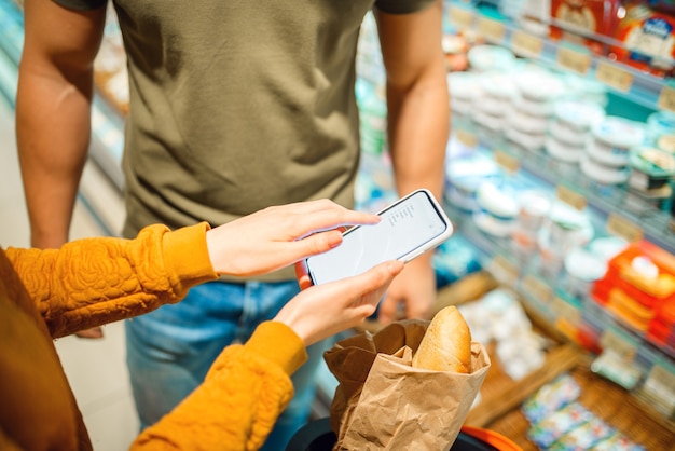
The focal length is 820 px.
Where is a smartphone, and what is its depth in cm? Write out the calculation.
Position in the image: (385, 238)
Edge pixels: (310, 275), (443, 212)
Size in pixels = sqrt((443 - 310)**2 + (275 - 212)**2) = 147 px
Actual size ~ 15.4 cm
Depth = focal length * actual size / size in pixels = 820 * 15.4 / 147 = 85.9 cm
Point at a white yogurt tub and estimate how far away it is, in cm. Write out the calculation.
Position in the image: (615, 139)
Edge pixels: (589, 153), (643, 124)
Size in pixels = sqrt((643 - 589)**2 + (153 - 124)**2) = 61 px
Actual size ~ 9.5 cm
Depth = focal length * actual size / size in pixels = 820 * 9.5 / 61 = 127.7 cm
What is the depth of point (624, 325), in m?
1.297
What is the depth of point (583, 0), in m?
1.309
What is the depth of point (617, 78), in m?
1.192
